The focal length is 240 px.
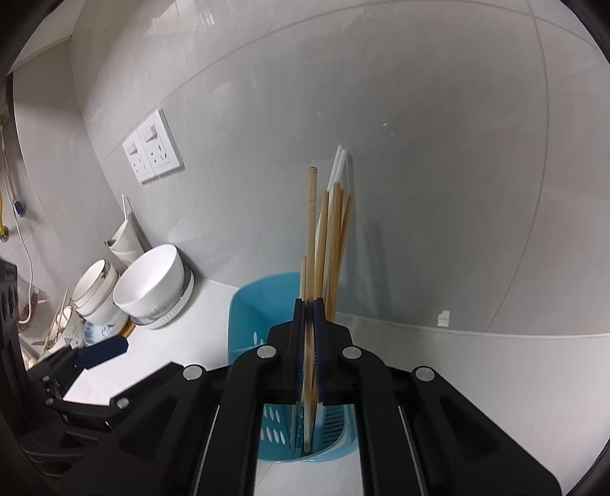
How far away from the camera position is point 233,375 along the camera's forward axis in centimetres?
6.4

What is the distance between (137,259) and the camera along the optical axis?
1.445 feet

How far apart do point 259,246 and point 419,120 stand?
0.237 metres

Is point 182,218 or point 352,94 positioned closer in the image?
point 352,94

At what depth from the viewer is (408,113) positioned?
0.131 meters

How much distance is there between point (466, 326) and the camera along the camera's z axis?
0.228 metres

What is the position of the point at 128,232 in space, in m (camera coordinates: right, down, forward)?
(-0.442, -0.043, 0.448)

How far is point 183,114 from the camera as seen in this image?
0.684ft

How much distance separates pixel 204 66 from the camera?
0.523 ft

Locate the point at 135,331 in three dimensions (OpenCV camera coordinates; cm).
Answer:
(-38.2, 17.9, 39.0)

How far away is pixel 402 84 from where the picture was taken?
0.118 meters

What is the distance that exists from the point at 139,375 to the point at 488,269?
21.07 inches

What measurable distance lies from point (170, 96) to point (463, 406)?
0.345 meters

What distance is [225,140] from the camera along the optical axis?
213 millimetres

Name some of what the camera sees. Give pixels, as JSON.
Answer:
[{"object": "wooden chopstick", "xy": [312, 228]}]

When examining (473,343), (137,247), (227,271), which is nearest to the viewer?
(473,343)

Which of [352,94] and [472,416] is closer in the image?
[472,416]

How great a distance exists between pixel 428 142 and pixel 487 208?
7.0 centimetres
